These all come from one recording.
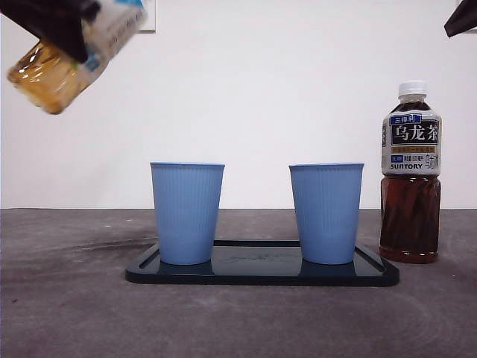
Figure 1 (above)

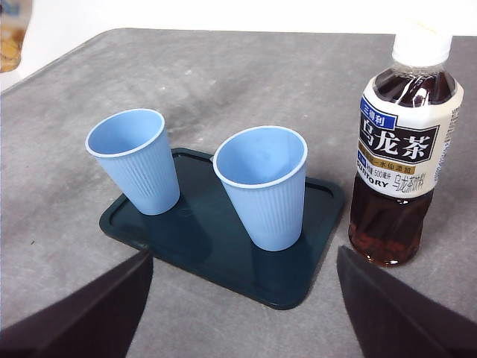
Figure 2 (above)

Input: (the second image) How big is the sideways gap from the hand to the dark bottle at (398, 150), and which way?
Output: About 10.0 centimeters right.
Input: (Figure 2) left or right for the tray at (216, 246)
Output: Looks like left.
